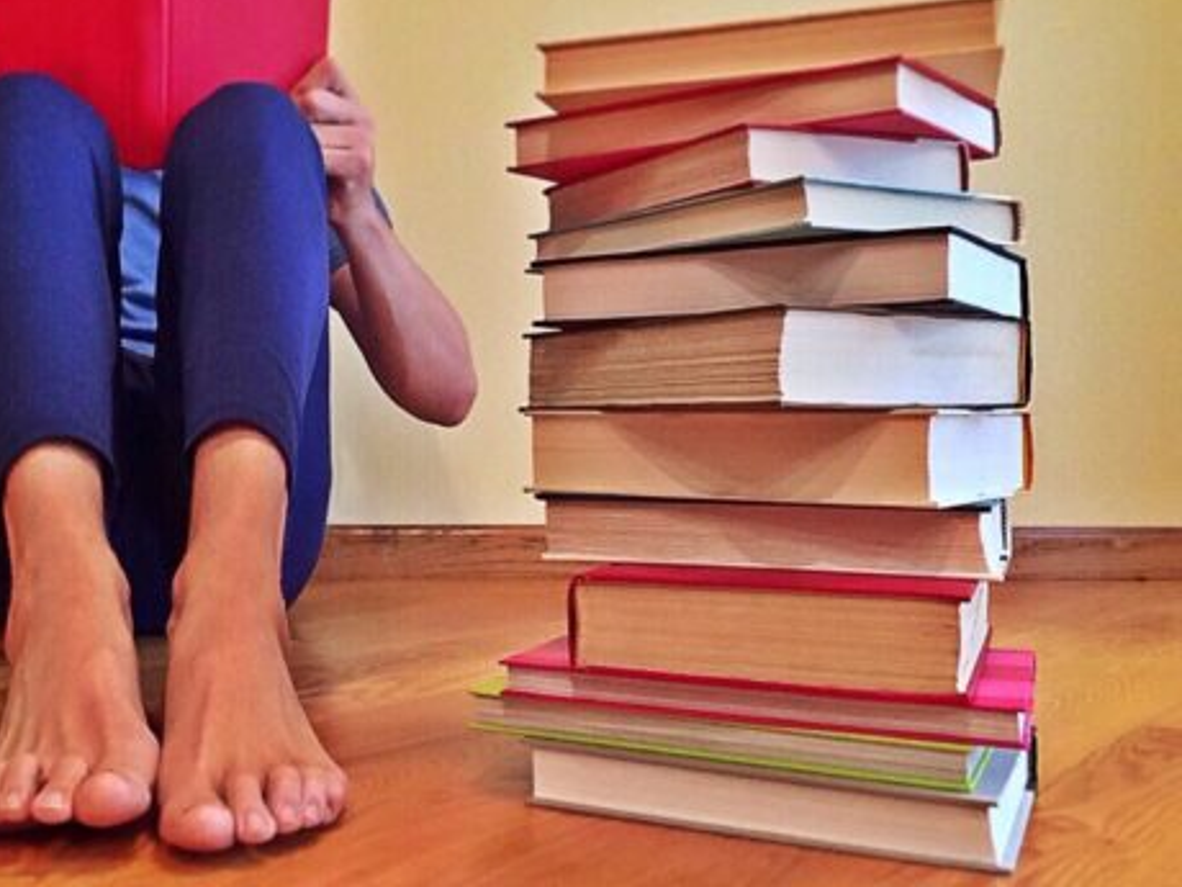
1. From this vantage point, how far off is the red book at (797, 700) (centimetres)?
101.3 centimeters
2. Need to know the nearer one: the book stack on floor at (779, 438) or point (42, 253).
The book stack on floor at (779, 438)
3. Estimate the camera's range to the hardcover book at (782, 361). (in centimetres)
98.5 centimeters
